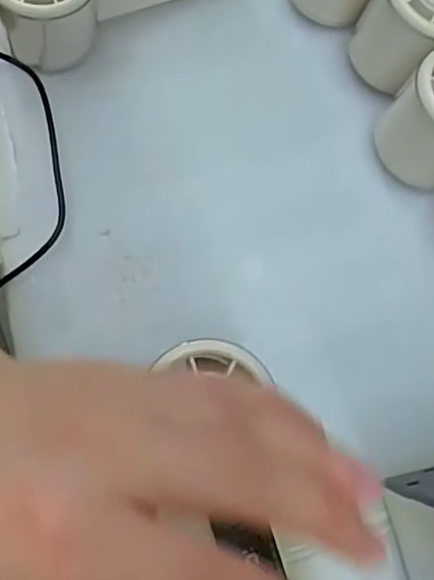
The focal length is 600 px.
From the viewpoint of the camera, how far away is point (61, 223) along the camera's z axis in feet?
1.024

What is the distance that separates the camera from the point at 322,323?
0.317 meters

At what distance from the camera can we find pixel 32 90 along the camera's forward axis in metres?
0.327

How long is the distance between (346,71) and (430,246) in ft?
0.375

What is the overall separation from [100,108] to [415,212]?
184mm

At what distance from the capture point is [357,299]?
0.318 metres

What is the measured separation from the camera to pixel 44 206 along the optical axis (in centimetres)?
31.3

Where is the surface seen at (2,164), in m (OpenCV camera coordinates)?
(-0.120, -0.071, 0.327)

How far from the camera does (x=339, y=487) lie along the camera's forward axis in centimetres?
18.2

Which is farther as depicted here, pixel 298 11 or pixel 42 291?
pixel 298 11

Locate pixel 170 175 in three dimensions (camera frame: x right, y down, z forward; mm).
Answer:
(-26, -63, 323)

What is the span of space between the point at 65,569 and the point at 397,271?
22.5 cm

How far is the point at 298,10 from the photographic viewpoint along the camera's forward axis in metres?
0.354

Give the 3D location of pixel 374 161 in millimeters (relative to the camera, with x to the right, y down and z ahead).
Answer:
(86, -71, 324)

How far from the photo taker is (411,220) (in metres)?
0.324

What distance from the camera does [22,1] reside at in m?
0.283

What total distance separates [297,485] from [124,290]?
16.3 centimetres

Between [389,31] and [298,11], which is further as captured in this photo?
[298,11]

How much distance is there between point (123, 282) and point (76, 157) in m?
0.072

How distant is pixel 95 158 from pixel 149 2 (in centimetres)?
10.5
